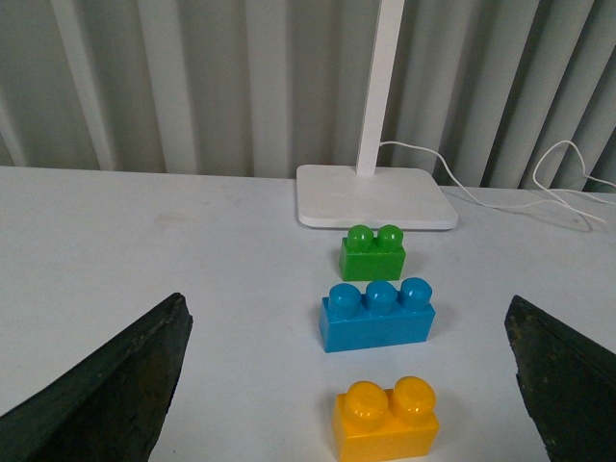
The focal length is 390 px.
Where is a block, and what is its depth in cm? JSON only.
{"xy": [385, 421], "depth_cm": 24.0}
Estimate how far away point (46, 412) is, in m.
0.061
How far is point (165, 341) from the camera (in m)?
0.084
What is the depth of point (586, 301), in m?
0.414
